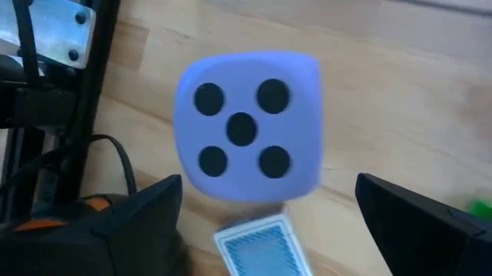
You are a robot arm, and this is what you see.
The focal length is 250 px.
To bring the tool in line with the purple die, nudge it left.
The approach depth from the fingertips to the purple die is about two centimetres.
